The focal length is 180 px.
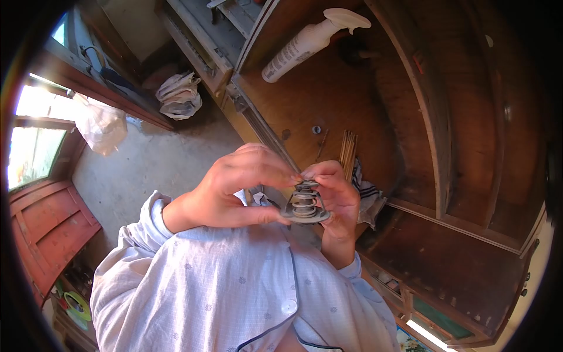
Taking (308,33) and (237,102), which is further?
(237,102)

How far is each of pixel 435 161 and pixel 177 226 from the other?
63.1cm

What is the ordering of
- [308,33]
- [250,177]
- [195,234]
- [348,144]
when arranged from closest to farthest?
1. [250,177]
2. [195,234]
3. [308,33]
4. [348,144]

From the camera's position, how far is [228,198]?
17.0 centimetres

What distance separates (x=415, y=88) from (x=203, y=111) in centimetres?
131.8

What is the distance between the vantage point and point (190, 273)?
151 mm

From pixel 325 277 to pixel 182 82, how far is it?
1077 mm

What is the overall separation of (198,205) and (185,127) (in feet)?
4.04

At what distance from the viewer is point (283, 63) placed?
351 mm

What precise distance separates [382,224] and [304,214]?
0.78m

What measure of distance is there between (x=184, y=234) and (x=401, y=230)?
2.744ft

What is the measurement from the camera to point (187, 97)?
869 mm

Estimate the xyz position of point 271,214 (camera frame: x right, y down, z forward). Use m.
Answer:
(-0.012, 0.032, 0.180)

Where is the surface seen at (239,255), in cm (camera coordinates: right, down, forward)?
(-5.0, 8.3, 18.9)

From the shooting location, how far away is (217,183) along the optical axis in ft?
0.52

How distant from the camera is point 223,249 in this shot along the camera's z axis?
18.8cm

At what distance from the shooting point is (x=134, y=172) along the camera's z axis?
3.335 ft

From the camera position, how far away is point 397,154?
76.8 centimetres

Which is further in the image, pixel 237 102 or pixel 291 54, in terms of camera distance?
pixel 237 102

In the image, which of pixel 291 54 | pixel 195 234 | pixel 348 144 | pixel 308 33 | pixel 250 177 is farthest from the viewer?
pixel 348 144

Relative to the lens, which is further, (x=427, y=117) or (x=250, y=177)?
(x=427, y=117)

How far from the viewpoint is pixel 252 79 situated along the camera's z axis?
44.9cm

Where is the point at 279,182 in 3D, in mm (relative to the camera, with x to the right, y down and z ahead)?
(-3, 0, 166)
